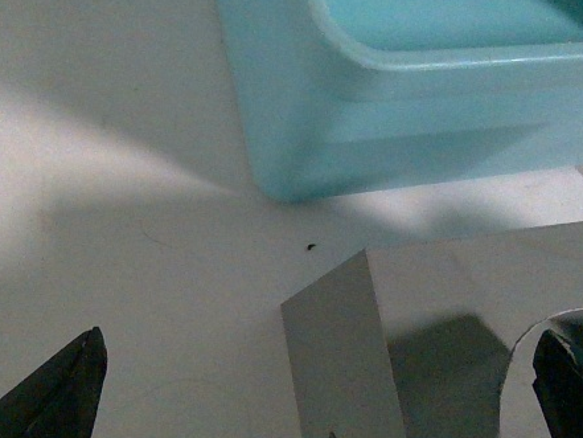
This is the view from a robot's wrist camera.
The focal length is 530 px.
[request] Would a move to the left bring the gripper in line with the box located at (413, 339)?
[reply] no
